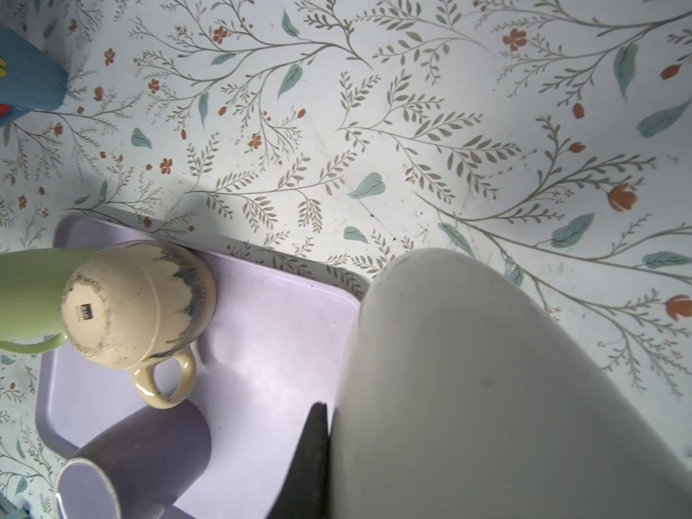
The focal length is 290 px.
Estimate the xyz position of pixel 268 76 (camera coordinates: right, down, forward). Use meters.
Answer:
(-0.071, -0.158, 0.264)

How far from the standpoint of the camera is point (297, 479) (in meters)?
0.065

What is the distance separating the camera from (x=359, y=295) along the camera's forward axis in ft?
0.815

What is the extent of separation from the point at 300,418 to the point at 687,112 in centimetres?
34.9

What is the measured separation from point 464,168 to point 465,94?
52 mm

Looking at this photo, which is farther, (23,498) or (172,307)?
(23,498)

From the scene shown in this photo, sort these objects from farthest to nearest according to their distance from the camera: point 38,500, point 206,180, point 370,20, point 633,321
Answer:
1. point 38,500
2. point 206,180
3. point 370,20
4. point 633,321

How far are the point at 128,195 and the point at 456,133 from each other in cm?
33.8

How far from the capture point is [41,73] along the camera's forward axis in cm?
30.6

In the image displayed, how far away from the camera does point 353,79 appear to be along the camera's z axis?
0.243 metres

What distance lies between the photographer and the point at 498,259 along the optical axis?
0.219 meters

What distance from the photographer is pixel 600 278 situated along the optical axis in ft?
0.664

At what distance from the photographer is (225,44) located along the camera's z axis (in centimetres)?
27.4

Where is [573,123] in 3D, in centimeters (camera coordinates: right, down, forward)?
(15.7, -8.8, 20.2)

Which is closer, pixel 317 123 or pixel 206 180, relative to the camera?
pixel 317 123

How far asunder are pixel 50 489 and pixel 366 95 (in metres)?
0.578

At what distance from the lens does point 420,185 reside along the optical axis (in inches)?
9.14
